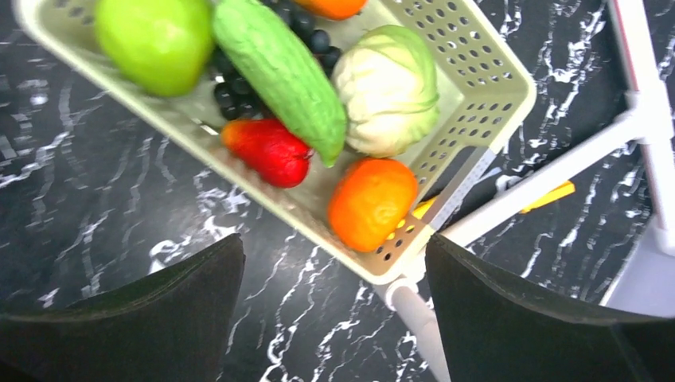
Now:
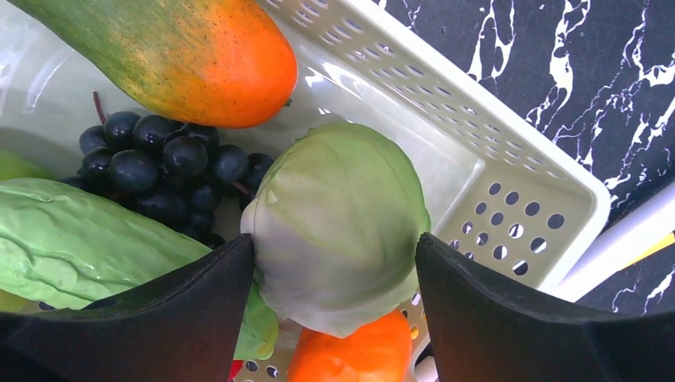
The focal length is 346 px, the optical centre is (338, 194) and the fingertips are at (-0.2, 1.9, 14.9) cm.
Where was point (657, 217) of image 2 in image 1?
[566, 161]
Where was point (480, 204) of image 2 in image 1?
[461, 116]
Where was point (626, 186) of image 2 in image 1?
[543, 148]
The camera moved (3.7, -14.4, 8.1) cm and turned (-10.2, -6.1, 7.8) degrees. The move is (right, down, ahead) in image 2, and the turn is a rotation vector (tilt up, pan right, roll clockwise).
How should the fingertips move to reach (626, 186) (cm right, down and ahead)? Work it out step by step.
In image 1: (543, 148)
Lens distortion: small
Without the rotation = (543, 148) rotated by (10.2, 6.1, -7.8) degrees = (595, 43)
Disparity in y = 43 - 186 = -143 px
Pixels from centre = 43 - 194 = -151 px
Depth = (focal length * move down - pixels from centre * move ahead) / disparity = (346 * (-14.4) - (-151) * 8.1) / (-143) = (-4982.4 - (-1223.1)) / (-143) = -3759.3 / (-143) = 26.3 cm
Right of the camera: about 22.2 cm
Down from the camera: about -0.6 cm
From the fingertips = (right, down, depth) - fingertips = (22.2, -0.6, 26.3) - (-0.2, 1.9, 14.9) = (22.4, -2.5, 11.4) cm
Would the fingertips close on that exact spot? no
